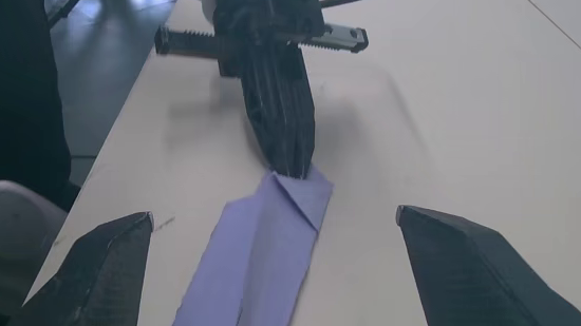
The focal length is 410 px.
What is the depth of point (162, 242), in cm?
17.7
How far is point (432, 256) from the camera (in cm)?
8.9
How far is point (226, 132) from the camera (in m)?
0.232
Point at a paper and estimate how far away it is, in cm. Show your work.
Location: (254, 264)
Opposite edges: (206, 247), (303, 279)
Span in pixels = √((303 - 206)² + (279 - 247)²) = 102 px
Actual span ≈ 4.3 cm
Depth = focal length · actual span / span in pixels = 410 · 4.3 / 102 = 17.3 cm
